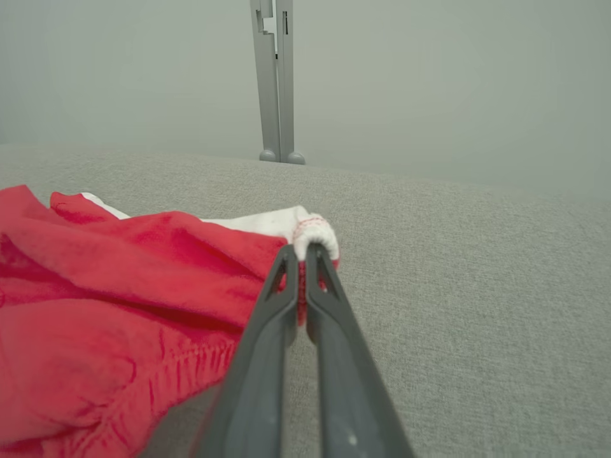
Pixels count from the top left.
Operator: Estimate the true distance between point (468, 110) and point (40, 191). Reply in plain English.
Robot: approx 645 mm
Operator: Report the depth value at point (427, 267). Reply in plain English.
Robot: Approximately 237 mm.
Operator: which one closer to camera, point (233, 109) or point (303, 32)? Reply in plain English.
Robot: point (303, 32)
